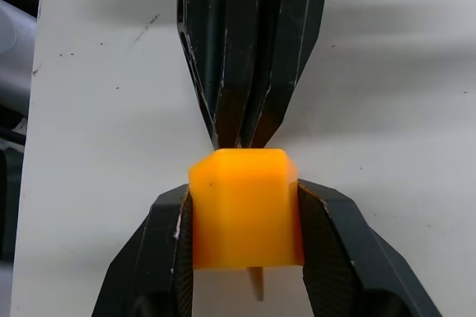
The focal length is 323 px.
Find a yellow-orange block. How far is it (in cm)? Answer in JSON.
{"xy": [244, 207], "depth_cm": 8.0}
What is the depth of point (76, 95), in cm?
11.6
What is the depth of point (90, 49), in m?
0.12
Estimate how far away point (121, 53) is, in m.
0.12
